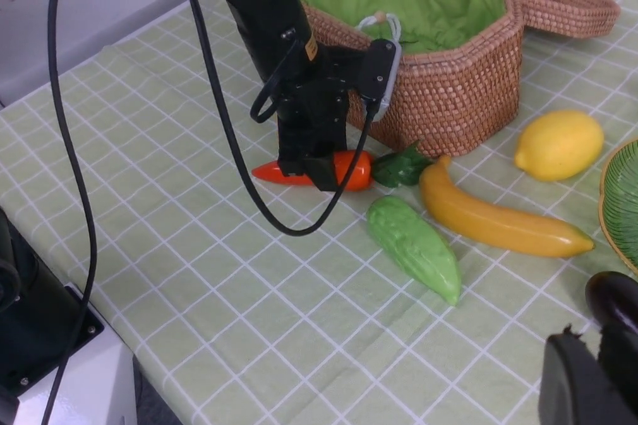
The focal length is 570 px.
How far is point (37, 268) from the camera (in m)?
0.507
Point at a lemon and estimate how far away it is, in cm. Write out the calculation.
Pixel: (561, 139)
Edges: (517, 145), (602, 145)
Apparent span = 602 - 517 = 85 px
Real span ~ 8.2 cm
Distance from the camera = focal length * real span / apparent span = 570 * 8.2 / 85 = 55.0 cm
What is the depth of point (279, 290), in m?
0.557
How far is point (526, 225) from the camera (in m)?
0.525
